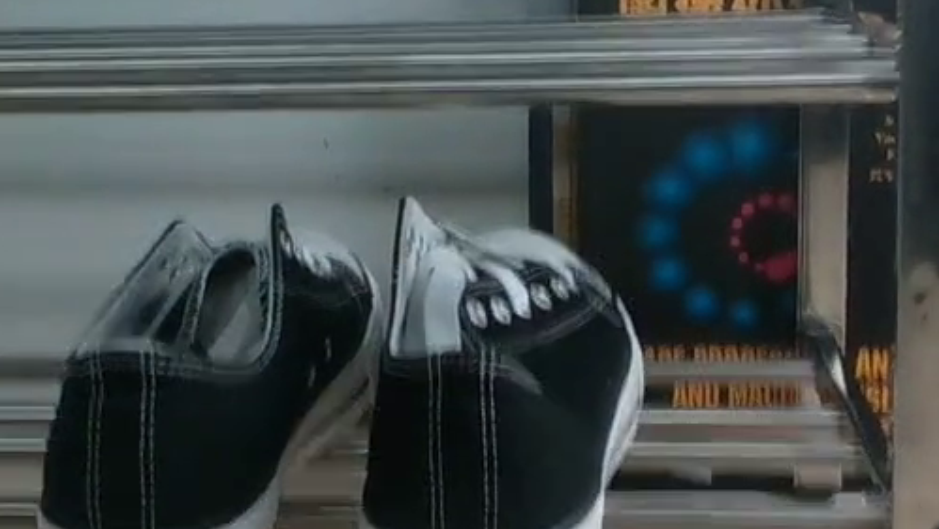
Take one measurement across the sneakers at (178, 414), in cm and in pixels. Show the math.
True size: about 7.5 cm
Edges: (69, 352), (287, 476)
Size in pixels = sqrt((287 - 69)^2 + (476 - 352)^2) = 251 px
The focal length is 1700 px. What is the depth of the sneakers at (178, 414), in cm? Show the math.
Distance from the camera = focal length * true size / size in pixels = 1700 * 7.5 / 251 = 50.8 cm
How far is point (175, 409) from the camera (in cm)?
47.7
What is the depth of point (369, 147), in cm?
80.3
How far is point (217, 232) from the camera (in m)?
0.824
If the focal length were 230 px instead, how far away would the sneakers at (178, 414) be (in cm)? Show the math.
Distance from the camera = focal length * true size / size in pixels = 230 * 7.5 / 251 = 6.9 cm
